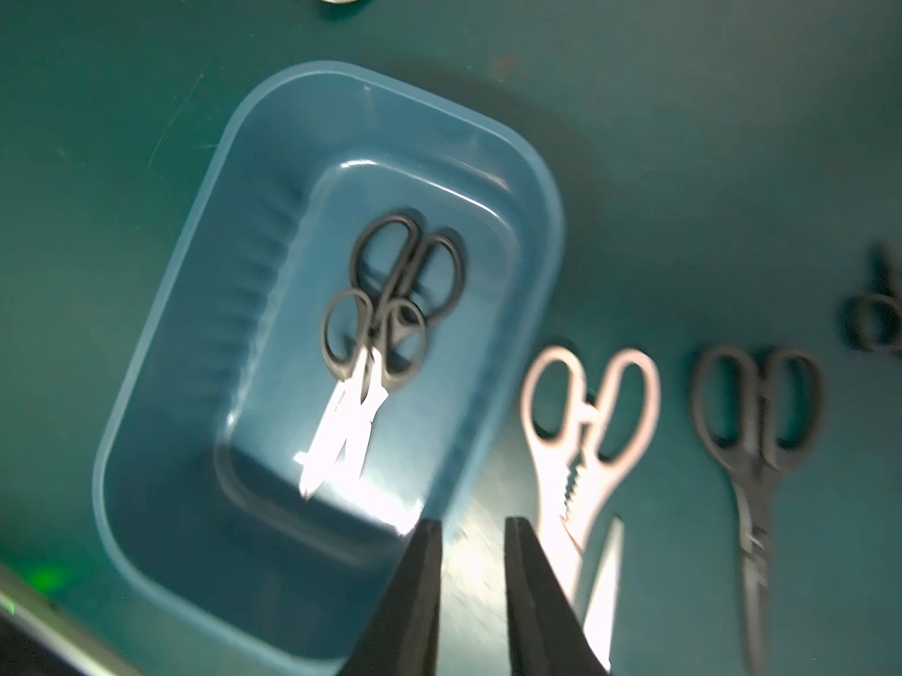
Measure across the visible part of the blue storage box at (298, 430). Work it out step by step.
True span ≈ 25.4 cm
Opposite edges: (215, 634), (436, 97)
Span in pixels = √((436 - 215)² + (634 - 97)²) = 581 px
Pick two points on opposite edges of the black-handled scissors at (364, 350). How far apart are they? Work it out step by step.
True span ≈ 15.0 cm
Opposite edges: (303, 467), (426, 235)
Span in pixels = √((426 - 303)² + (467 - 235)²) = 263 px
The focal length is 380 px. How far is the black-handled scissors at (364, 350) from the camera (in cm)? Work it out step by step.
Depth = focal length · true span / span in pixels = 380 · 15.0 / 263 = 21.7 cm
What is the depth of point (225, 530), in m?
0.215
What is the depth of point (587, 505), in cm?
22.4
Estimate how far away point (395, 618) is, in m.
0.070
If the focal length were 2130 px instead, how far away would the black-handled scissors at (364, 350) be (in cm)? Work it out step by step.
Depth = focal length · true span / span in pixels = 2130 · 15.0 / 263 = 121.5 cm
